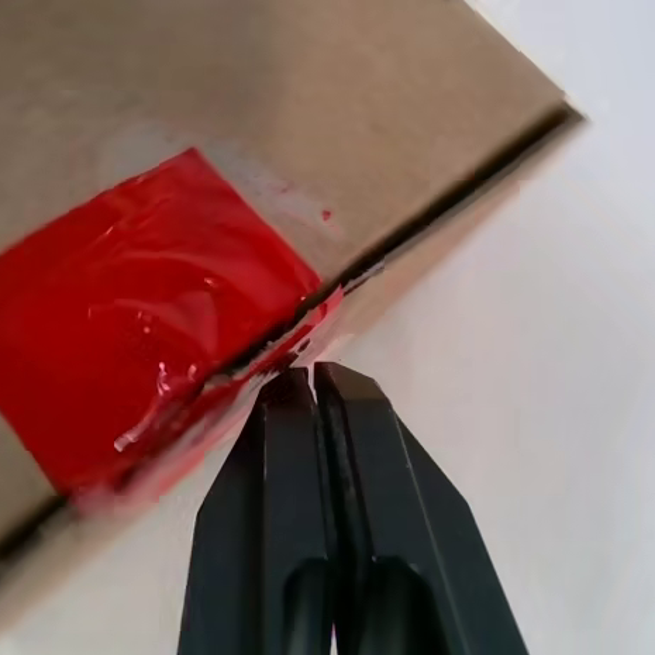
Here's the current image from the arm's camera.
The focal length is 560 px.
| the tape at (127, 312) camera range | 0.07 meters |
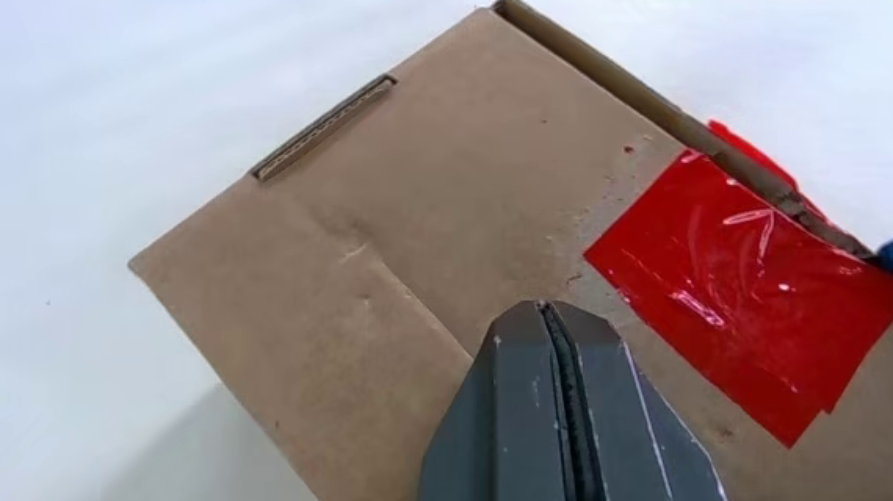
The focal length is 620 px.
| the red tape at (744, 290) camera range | 0.11 meters |
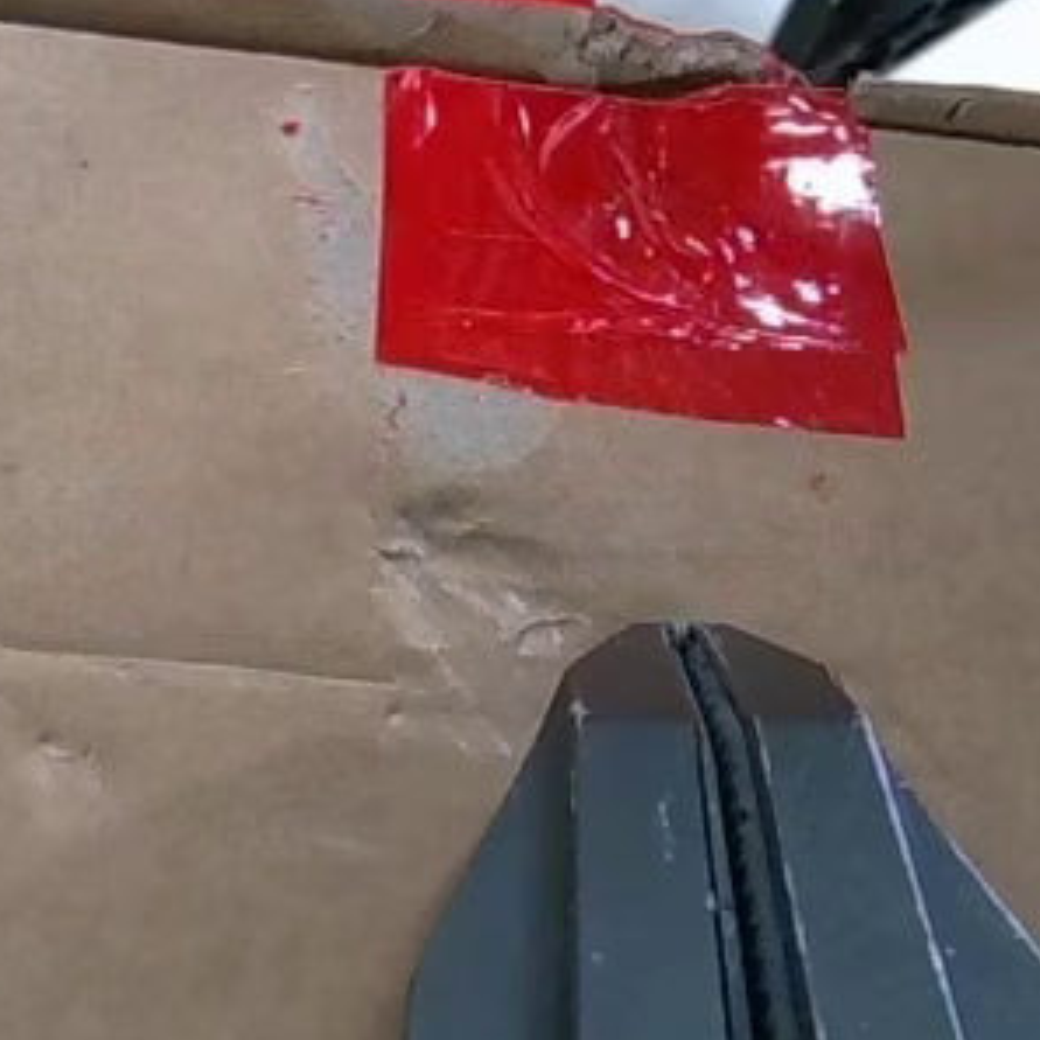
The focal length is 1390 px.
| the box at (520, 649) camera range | 0.10 meters |
